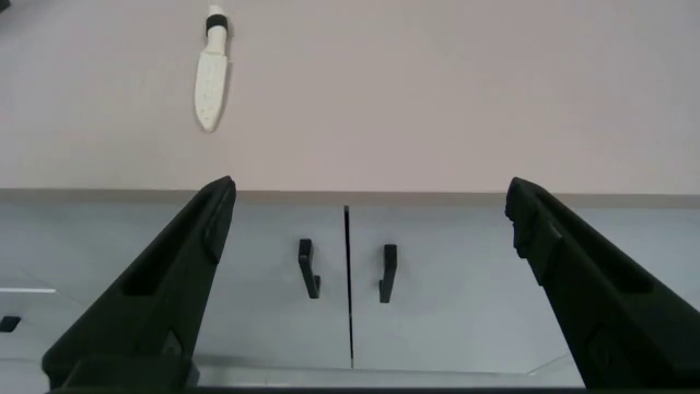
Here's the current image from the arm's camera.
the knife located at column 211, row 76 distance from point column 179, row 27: 107 mm
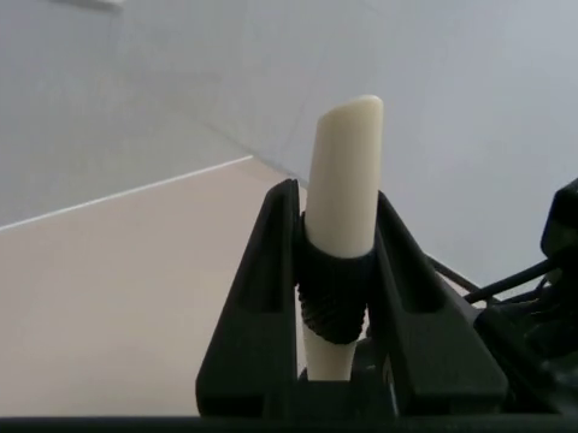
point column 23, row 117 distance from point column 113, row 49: 126 mm
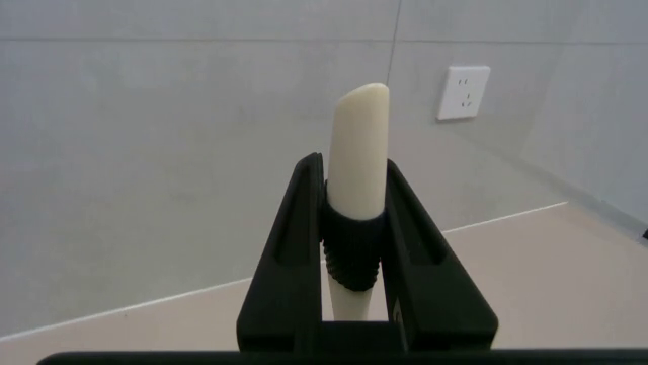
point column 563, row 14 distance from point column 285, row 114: 501 mm
